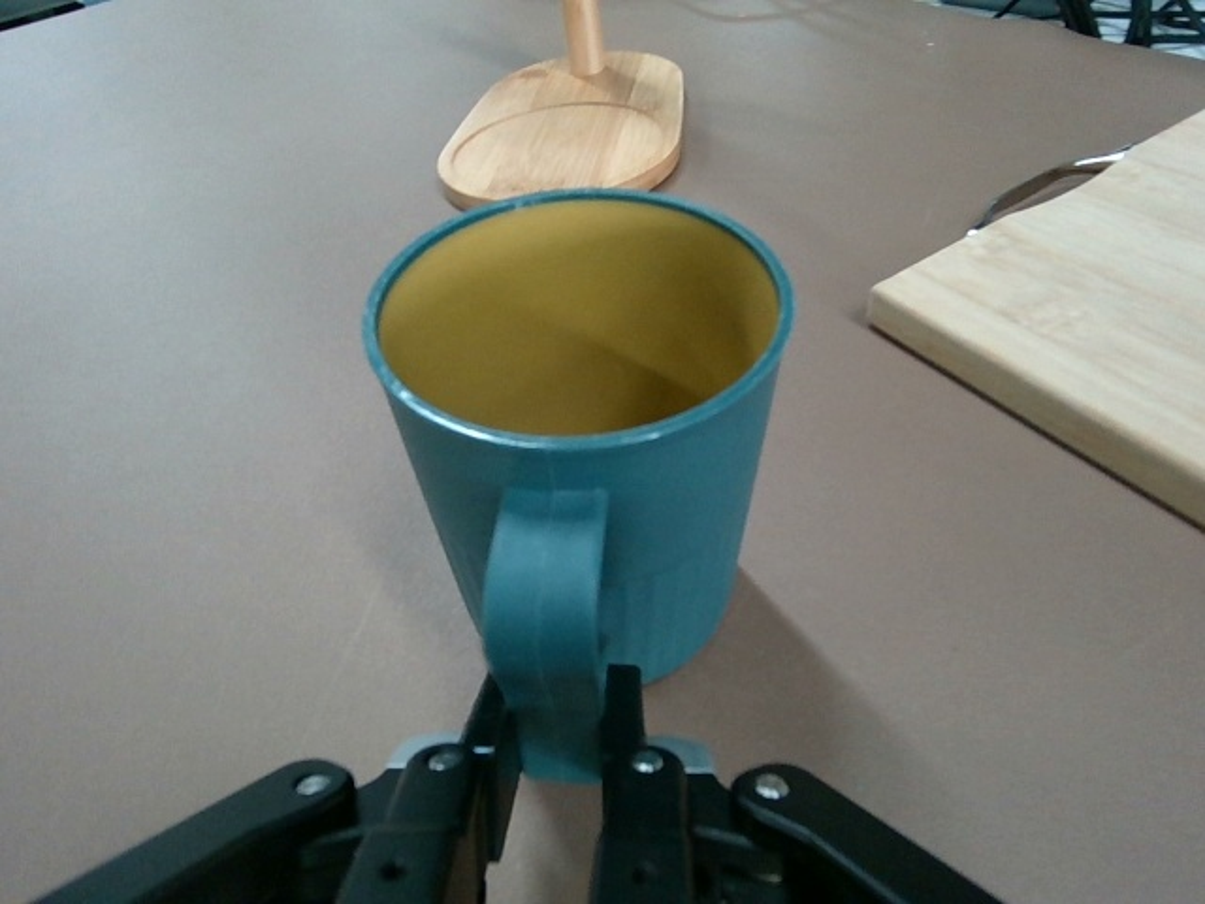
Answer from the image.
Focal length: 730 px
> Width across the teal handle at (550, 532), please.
1.8 cm
